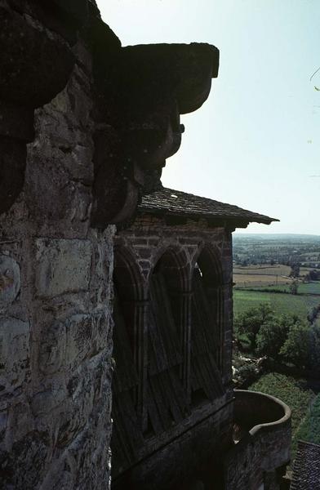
A straight line from the weathered stone corbel near (144, 118) to pixel (33, 193) would be 0.98 metres long.
The range from the camera to the weathered stone corbel near (144, 118) is 4.75 metres.
In camera coordinates, pixel (14, 130) has a depth of 4.27 metres.
